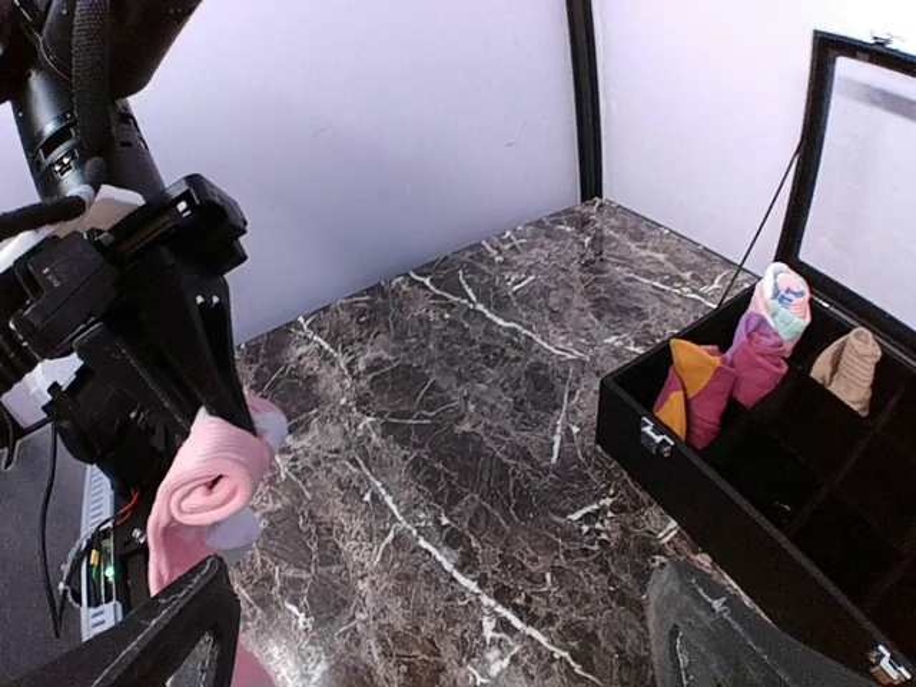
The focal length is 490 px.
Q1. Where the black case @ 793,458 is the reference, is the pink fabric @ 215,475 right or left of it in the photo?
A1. left

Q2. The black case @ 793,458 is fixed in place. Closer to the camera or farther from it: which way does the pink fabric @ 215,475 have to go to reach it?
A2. farther

